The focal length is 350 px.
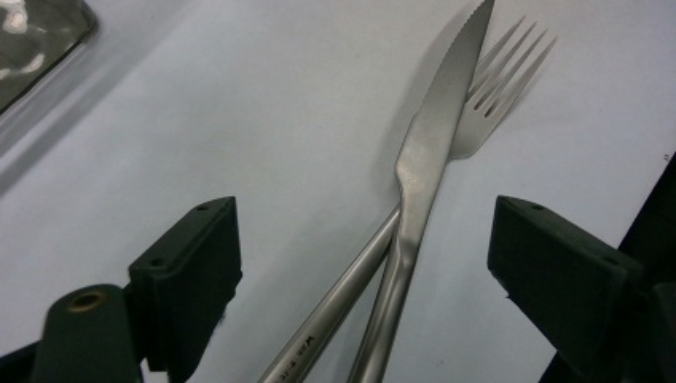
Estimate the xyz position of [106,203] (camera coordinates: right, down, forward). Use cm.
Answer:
(-9.7, 0.5, 14.4)

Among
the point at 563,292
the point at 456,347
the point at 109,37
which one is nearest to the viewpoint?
the point at 563,292

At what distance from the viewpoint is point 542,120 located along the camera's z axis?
0.162m

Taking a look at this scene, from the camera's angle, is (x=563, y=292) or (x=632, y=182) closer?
(x=563, y=292)

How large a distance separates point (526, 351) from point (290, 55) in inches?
6.49

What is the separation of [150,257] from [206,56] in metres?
0.124

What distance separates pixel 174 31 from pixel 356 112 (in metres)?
0.094

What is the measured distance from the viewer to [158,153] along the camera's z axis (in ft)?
0.490

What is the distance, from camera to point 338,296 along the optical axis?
137 millimetres

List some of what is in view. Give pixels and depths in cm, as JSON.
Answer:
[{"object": "steel knife", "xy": [434, 144], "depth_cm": 14.6}, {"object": "steel fork", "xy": [493, 102], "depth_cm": 16.2}]

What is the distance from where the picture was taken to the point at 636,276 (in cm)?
6.2

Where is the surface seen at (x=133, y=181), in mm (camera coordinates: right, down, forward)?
(-87, -5, 146)

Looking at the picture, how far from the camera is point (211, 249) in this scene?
77mm

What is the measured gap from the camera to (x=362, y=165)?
153 mm

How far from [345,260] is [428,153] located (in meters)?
0.056

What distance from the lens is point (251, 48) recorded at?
6.39 inches

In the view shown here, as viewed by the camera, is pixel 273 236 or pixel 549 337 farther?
pixel 273 236

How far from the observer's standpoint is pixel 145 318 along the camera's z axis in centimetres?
6.2
